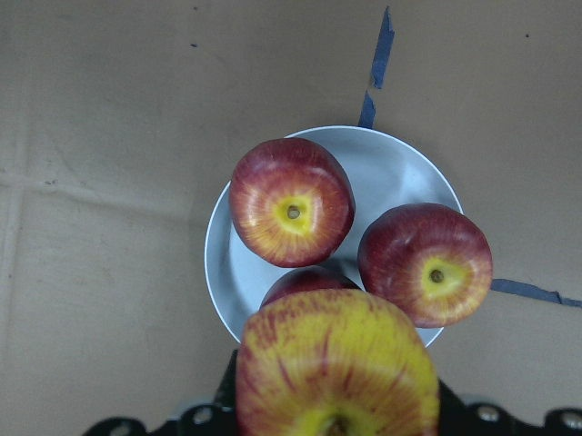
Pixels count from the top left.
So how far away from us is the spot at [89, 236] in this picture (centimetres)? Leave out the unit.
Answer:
30.9
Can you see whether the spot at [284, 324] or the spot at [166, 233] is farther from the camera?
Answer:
spot at [166, 233]
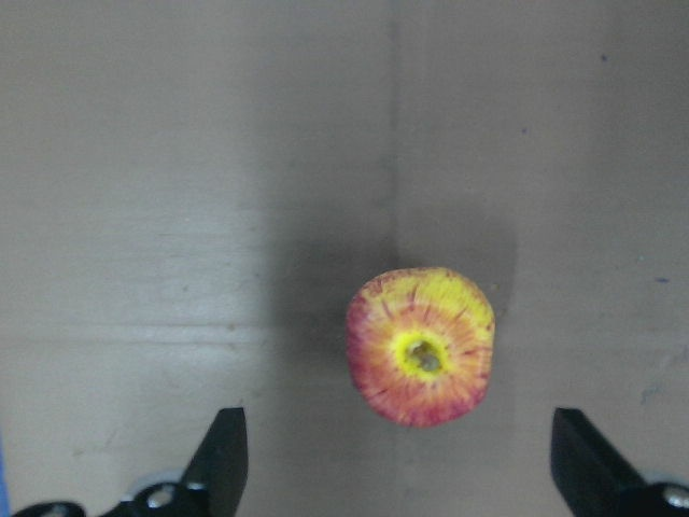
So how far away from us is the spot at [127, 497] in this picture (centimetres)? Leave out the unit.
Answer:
28.4
